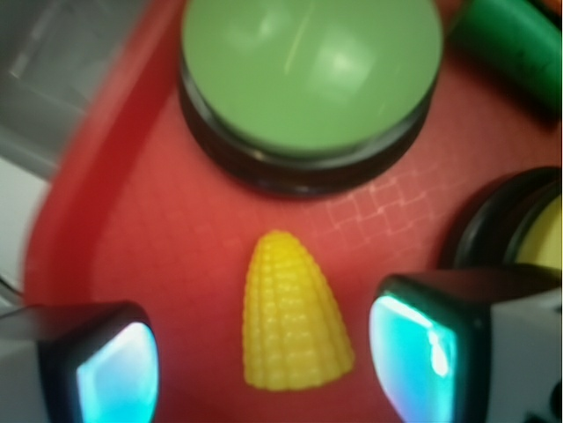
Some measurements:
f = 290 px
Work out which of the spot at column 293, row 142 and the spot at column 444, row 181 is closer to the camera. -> The spot at column 293, row 142 is closer to the camera.
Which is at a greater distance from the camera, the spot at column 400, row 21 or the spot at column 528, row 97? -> Farther: the spot at column 528, row 97
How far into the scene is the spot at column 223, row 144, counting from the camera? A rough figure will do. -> Close to 4 inches.
